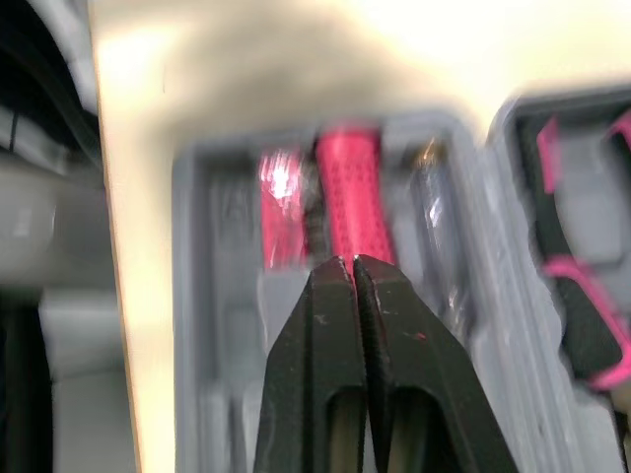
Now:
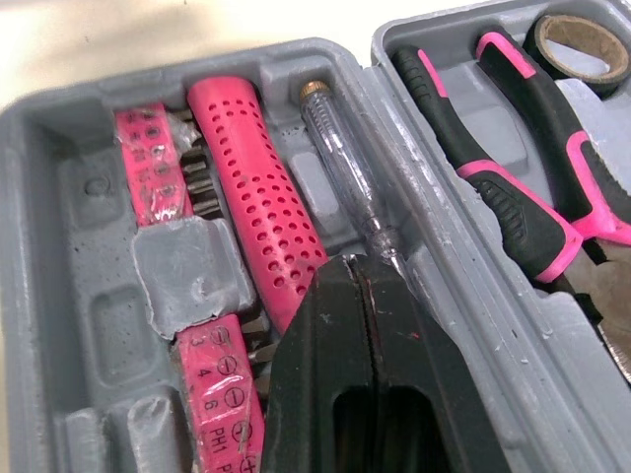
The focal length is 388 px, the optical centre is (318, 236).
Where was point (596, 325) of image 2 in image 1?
[623, 444]
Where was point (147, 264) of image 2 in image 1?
[267, 298]
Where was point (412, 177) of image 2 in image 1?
[491, 265]
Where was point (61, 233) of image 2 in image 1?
[210, 251]
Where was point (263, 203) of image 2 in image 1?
hidden
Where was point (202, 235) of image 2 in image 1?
hidden
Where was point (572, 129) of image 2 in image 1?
out of view
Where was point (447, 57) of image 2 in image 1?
[568, 139]
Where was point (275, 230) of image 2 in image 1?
hidden
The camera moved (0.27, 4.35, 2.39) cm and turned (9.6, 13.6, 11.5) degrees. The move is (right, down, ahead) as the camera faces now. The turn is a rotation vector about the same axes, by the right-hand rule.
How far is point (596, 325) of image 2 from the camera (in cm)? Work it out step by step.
In image 1: (623, 444)
Lens distortion: small
Corrected for the turn = (623, 444) rotated by (-9.6, -13.6, -11.5) degrees = (551, 440)
Shift in y = 440 - 325 = 115 px
Pixels from centre = 440 - 236 = 204 px
Depth = (focal length * move down - pixels from centre * move ahead) / shift = (388 * 4.35 - 204 * 2.39) / 115 = (1687.8 - 487.56) / 115 = 1200.24 / 115 = 10.4 cm
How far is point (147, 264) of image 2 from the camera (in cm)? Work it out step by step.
In image 1: (267, 298)
Lens distortion: small
Corrected for the turn = (267, 298) rotated by (-9.6, -13.6, -11.5) degrees = (186, 393)
Shift in y = 393 - 264 = 129 px
Pixels from centre = 393 - 236 = 157 px
Depth = (focal length * move down - pixels from centre * move ahead) / shift = (388 * 4.35 - 157 * 2.39) / 129 = (1687.8 - 375.23) / 129 = 1312.57 / 129 = 10.2 cm
